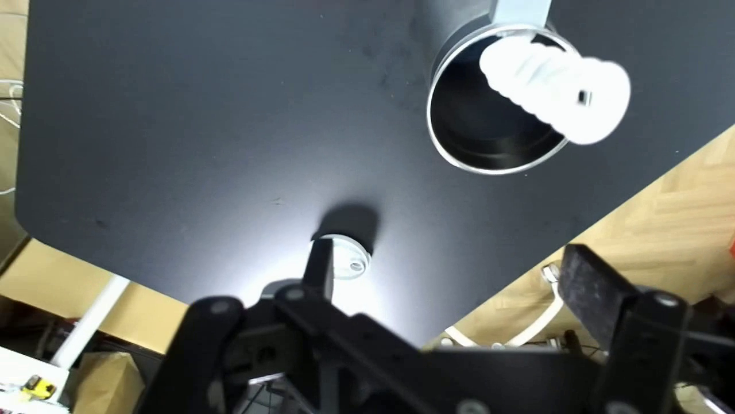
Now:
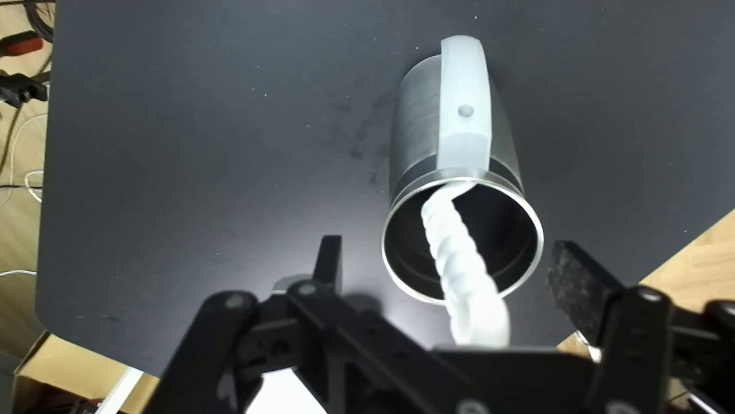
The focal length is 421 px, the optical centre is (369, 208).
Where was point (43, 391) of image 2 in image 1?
[15, 309]
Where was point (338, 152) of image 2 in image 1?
[350, 50]
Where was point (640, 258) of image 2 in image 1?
[631, 178]
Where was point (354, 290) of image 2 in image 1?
[351, 201]
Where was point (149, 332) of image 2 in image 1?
[138, 238]
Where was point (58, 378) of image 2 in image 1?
[32, 295]
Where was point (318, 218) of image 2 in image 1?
[323, 123]
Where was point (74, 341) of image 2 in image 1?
[56, 246]
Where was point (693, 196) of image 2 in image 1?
[691, 117]
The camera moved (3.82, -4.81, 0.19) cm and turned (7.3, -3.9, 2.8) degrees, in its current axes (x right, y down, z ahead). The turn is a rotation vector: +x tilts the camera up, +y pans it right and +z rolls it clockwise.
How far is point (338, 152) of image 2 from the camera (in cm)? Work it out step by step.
Same point in image 1: (350, 50)
Lens distortion: small
Without the rotation = (350, 50) rotated by (-7.3, 3.9, -2.8) degrees = (373, 109)
Parallax in y = 109 − 152 = -43 px
Pixels from centre = 109 − 208 = -99 px
Depth = (focal length × move down − pixels from centre × move ahead) / parallax = (421 × (-4.81) − (-99) × 0.19) / (-43) = (-2025.01 − (-18.81)) / (-43) = -2006.2 / (-43) = 46.7 cm
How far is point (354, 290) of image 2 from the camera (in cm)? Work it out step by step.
Same point in image 1: (351, 201)
Lens distortion: small
Without the rotation = (351, 201) rotated by (-7.3, 3.9, -2.8) degrees = (381, 255)
Parallax in y = 255 − 290 = -35 px
Pixels from centre = 255 − 208 = 47 px
Depth = (focal length × move down − pixels from centre × move ahead) / parallax = (421 × (-4.81) − 47 × 0.19) / (-35) = (-2025.01 − 8.93) / (-35) = -2033.94 / (-35) = 58.1 cm
